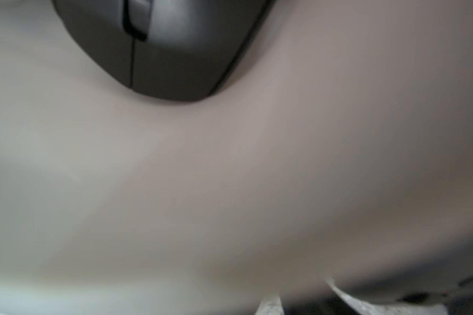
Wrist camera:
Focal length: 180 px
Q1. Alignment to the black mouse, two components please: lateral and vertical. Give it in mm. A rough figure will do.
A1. 14 mm to the left and 91 mm up

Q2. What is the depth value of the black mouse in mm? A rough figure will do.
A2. 59 mm

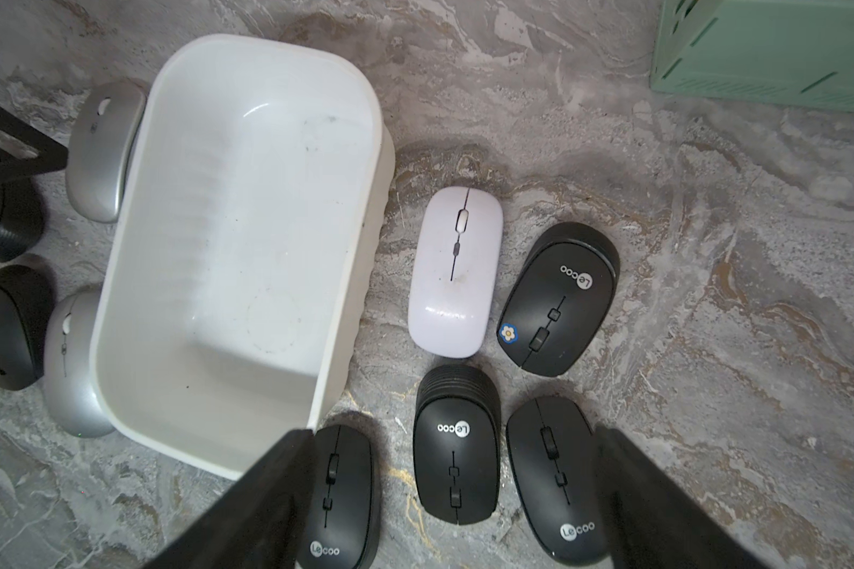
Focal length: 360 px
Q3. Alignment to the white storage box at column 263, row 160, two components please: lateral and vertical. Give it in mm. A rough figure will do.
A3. 157 mm to the left and 13 mm up

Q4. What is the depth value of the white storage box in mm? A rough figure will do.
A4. 291 mm

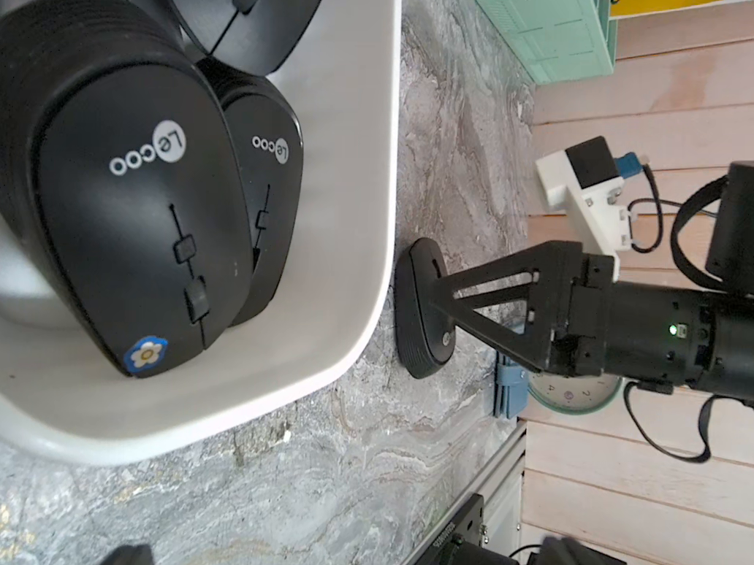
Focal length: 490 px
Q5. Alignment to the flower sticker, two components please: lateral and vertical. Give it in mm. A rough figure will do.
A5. 57 mm to the left and 6 mm up

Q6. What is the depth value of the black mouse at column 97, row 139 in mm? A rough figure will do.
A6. 107 mm

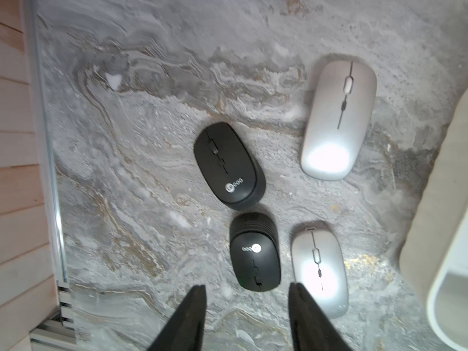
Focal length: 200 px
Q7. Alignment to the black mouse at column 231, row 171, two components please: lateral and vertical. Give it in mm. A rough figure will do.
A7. 16 mm to the left and 1 mm up

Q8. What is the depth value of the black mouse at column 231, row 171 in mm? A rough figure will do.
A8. 208 mm

